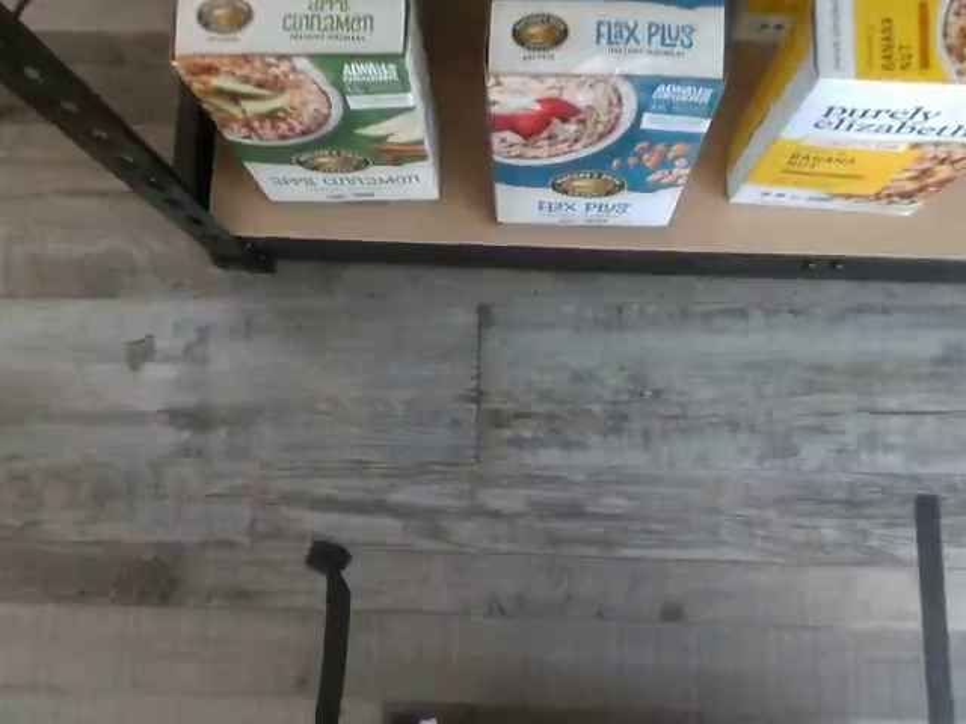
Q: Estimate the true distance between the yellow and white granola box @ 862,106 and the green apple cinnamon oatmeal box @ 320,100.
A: Looks like 0.300 m.
